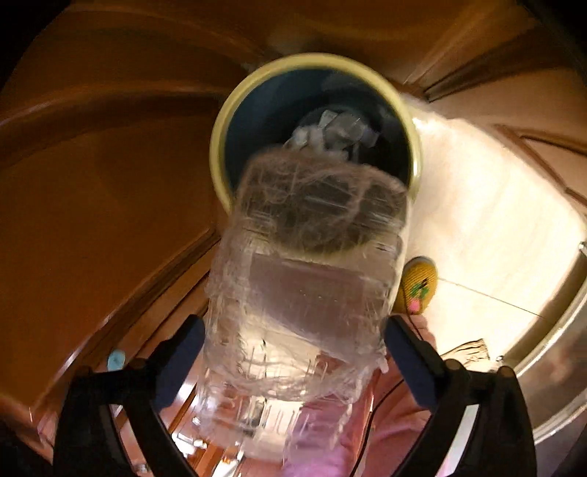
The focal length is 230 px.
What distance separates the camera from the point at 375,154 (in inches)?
13.10

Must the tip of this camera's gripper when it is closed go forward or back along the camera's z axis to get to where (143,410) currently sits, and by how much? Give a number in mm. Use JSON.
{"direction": "back", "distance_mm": 87}

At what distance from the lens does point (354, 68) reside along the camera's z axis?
0.511 feet

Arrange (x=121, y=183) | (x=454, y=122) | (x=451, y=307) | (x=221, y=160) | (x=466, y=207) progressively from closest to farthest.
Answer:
(x=121, y=183), (x=221, y=160), (x=454, y=122), (x=466, y=207), (x=451, y=307)

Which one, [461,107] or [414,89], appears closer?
[461,107]

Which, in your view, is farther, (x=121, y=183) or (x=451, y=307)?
(x=451, y=307)

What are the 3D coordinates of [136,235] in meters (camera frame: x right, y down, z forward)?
(-0.195, -0.021, 0.228)

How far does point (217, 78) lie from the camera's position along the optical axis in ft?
0.828

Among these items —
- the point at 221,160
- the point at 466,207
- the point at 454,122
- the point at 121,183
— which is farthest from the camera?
the point at 466,207

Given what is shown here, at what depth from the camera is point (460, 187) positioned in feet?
1.193

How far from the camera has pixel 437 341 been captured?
584mm

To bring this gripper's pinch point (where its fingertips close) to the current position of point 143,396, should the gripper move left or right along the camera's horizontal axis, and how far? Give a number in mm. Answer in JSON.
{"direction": "left", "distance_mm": 48}

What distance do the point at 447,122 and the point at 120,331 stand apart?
642mm

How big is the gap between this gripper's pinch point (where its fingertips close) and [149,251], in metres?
0.240

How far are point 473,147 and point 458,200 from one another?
0.402ft

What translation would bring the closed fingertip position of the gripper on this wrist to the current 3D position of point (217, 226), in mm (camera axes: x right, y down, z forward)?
(-152, -86, 293)

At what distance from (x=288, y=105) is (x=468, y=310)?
68.3 cm

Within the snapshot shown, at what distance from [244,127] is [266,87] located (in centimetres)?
6.3

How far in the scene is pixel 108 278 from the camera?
0.193m

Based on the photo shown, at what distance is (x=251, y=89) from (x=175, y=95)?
0.106m

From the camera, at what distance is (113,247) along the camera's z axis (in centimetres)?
19.6

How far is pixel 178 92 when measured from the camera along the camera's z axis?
20.2cm

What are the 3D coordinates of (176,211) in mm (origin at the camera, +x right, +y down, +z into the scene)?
(-173, -59, 296)

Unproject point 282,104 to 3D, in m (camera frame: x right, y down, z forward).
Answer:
(-0.016, -0.202, 0.259)

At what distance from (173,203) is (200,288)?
190mm

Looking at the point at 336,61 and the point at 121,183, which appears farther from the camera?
the point at 121,183

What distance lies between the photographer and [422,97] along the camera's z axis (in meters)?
0.215
